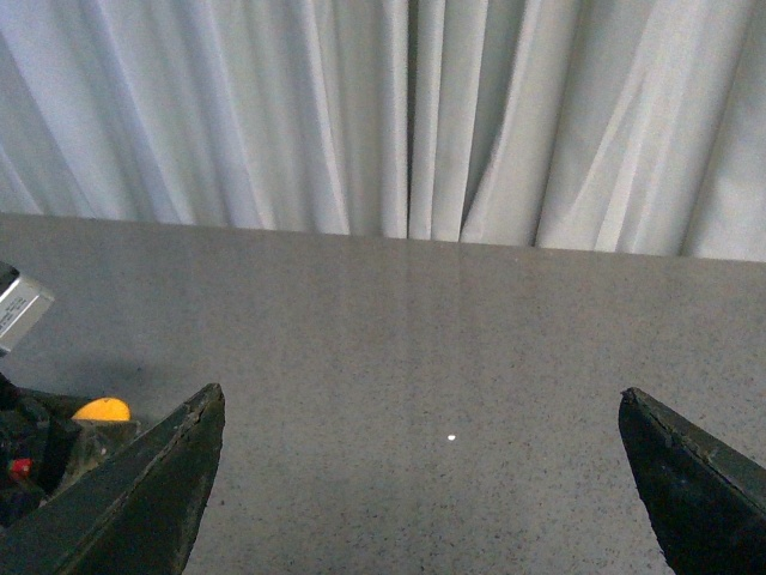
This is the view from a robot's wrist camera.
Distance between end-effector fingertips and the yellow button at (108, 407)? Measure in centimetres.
30.6 cm

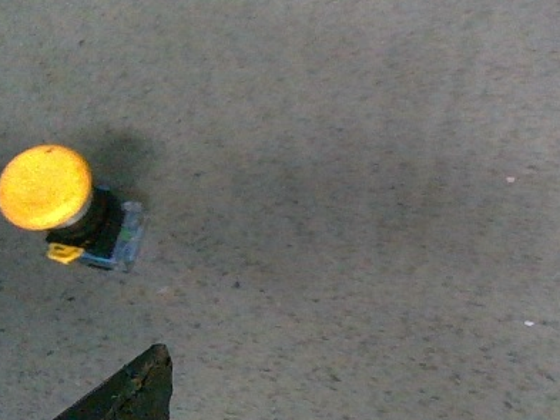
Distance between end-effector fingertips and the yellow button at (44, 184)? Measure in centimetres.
20.0 cm

